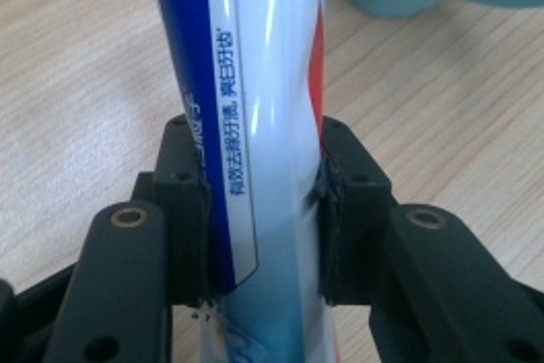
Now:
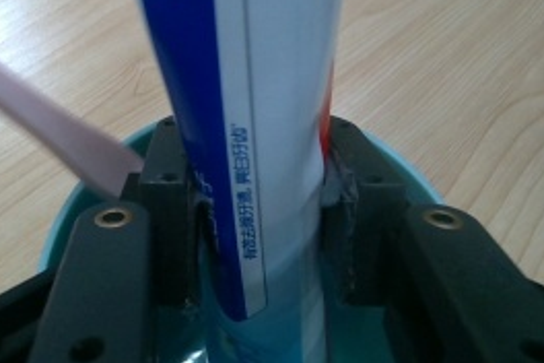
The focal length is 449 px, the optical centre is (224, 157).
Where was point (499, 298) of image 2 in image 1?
on the gripper
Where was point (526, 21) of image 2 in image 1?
out of view
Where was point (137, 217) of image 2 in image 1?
on the gripper
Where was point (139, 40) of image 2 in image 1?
out of view
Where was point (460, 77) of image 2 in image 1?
out of view
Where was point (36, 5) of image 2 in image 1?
out of view
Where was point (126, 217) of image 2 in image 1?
on the gripper
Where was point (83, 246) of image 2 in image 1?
on the gripper
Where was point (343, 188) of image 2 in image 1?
on the gripper
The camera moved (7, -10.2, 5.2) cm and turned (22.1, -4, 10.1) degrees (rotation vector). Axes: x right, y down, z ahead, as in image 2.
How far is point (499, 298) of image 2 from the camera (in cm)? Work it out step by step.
Match in image 1: it moves with the camera, so can't triangulate
Estimated depth ≈ 5.8 cm
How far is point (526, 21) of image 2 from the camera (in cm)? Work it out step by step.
Match in image 1: out of view, so can't triangulate
Estimated depth ≈ 28.2 cm
